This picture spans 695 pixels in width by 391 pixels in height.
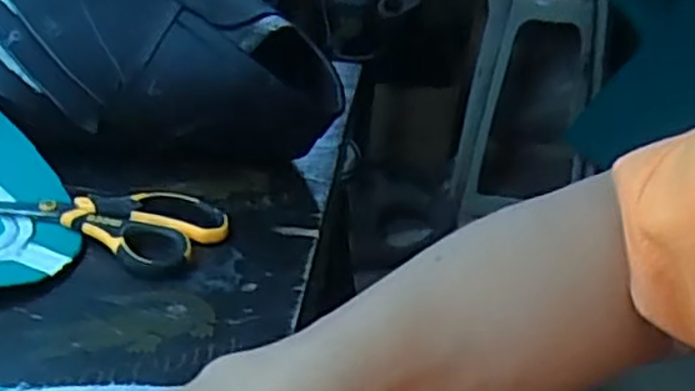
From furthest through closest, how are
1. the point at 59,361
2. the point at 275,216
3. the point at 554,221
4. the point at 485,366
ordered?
1. the point at 275,216
2. the point at 59,361
3. the point at 554,221
4. the point at 485,366

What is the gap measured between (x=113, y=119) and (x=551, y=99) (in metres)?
1.631

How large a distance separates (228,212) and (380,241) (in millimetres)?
1164

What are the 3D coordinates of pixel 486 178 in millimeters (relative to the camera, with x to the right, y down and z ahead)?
(326, -41, 1845)

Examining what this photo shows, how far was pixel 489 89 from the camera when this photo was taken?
1795 millimetres

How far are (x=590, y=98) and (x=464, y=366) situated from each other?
1.507m

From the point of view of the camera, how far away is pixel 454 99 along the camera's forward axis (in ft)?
6.461

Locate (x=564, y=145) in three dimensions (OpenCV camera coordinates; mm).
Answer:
(487, -113, 1777)

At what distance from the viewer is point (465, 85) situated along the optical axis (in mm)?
1956

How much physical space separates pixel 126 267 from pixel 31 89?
174mm

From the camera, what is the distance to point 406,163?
205.6cm

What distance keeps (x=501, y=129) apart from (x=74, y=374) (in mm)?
1816

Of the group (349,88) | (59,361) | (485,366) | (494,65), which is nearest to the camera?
(485,366)

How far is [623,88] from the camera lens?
1690mm

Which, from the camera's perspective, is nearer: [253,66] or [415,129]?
[253,66]

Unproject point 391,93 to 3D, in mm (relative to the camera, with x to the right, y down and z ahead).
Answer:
(110, -254, 1938)

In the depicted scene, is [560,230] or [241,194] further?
[241,194]

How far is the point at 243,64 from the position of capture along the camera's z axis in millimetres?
574

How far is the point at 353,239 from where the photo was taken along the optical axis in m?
1.684

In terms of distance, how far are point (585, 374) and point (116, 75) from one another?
0.395m

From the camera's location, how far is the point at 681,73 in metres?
1.687

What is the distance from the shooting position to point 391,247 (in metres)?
1.733
